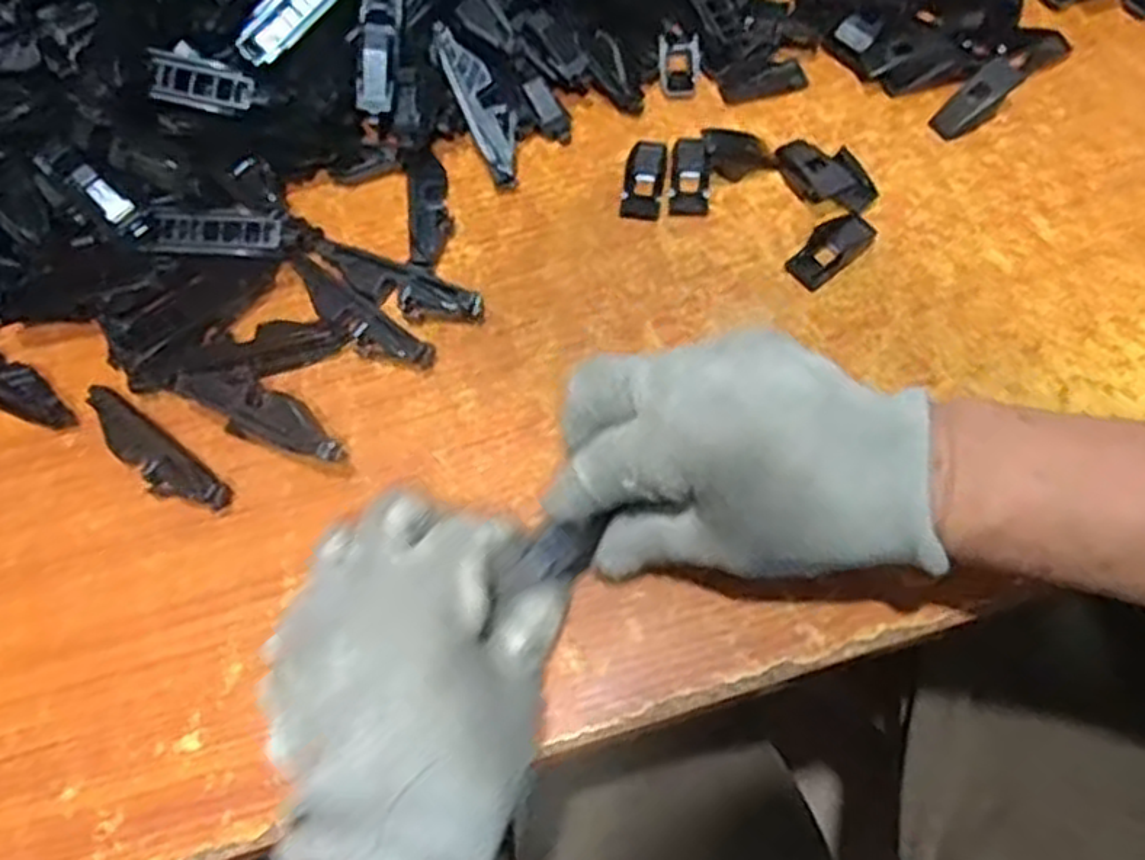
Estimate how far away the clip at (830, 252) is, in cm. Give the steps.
Edge pixels: (793, 277), (865, 219)
True size ≈ 4.1 cm
Size in the image = sqrt((865 - 793)^2 + (277 - 219)^2) = 92 px
Focal length ≈ 950 px
Depth = focal length * true size / size in the image = 950 * 4.1 / 92 = 42.3 cm
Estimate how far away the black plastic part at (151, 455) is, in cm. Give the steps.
Edge pixels: (87, 393), (225, 508)
True size ≈ 7.4 cm
Size in the image = sqrt((225 - 87)^2 + (508 - 393)^2) = 180 px
Depth = focal length * true size / size in the image = 950 * 7.4 / 180 = 39.1 cm
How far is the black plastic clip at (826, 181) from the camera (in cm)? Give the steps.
Edge pixels: (775, 165), (874, 184)
True size ≈ 4.6 cm
Size in the image = sqrt((874 - 775)^2 + (184 - 165)^2) = 101 px
Depth = focal length * true size / size in the image = 950 * 4.6 / 101 = 43.3 cm
